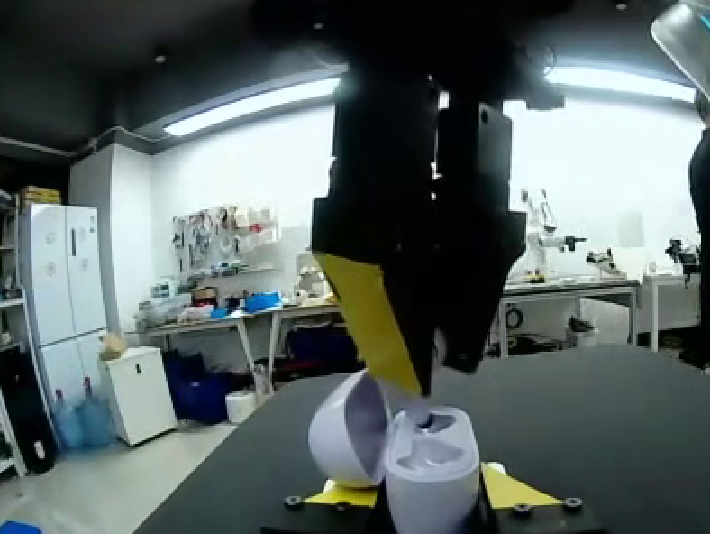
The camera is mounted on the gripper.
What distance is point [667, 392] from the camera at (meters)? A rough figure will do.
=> Point [667, 392] lies at roughly 0.35 m from the camera.
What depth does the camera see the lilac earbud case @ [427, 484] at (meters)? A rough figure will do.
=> The depth of the lilac earbud case @ [427, 484] is 0.08 m.
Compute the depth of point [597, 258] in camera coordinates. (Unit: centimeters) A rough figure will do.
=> From where the picture was taken, point [597, 258] is about 214 cm away.
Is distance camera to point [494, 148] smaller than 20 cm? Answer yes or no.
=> yes
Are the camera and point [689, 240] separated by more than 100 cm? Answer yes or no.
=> yes
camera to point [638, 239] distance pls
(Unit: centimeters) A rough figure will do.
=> In camera coordinates, point [638, 239] has a depth of 232 cm.
